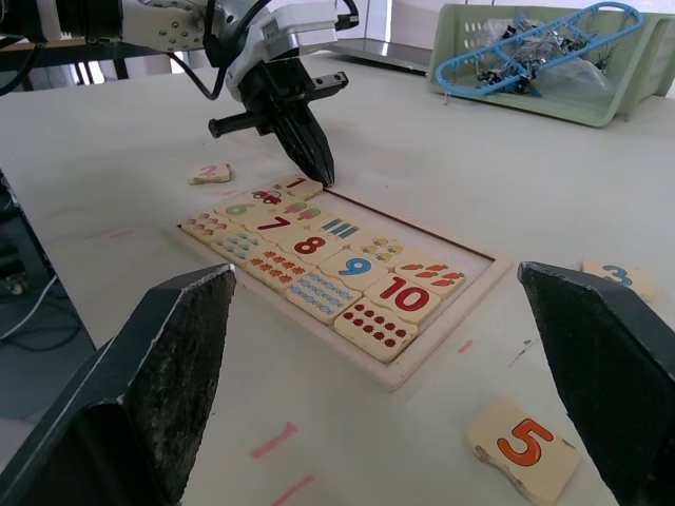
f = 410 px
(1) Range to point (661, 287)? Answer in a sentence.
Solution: From the viewpoint of this photo, point (661, 287) is 0.236 m away.
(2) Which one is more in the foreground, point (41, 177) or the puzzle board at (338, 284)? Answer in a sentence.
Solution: Depth-wise, of point (41, 177) and the puzzle board at (338, 284), the nearer is the puzzle board at (338, 284).
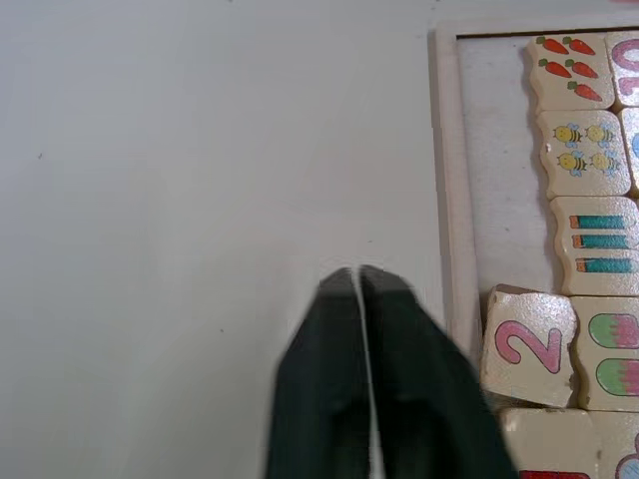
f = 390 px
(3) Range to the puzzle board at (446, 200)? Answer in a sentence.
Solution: From the viewpoint of this photo, the puzzle board at (446, 200) is 0.149 m away.
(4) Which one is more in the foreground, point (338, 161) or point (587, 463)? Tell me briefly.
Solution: Depth-wise, of point (338, 161) and point (587, 463), the nearer is point (587, 463).
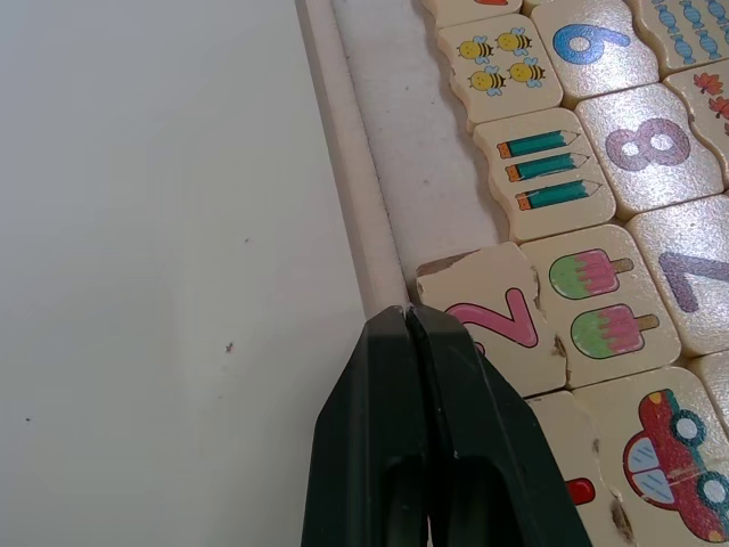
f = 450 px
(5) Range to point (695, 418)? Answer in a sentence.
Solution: From the viewpoint of this photo, point (695, 418) is 0.093 m away.
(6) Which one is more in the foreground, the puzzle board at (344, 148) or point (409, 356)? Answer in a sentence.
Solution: Depth-wise, of the puzzle board at (344, 148) and point (409, 356), the nearer is point (409, 356).
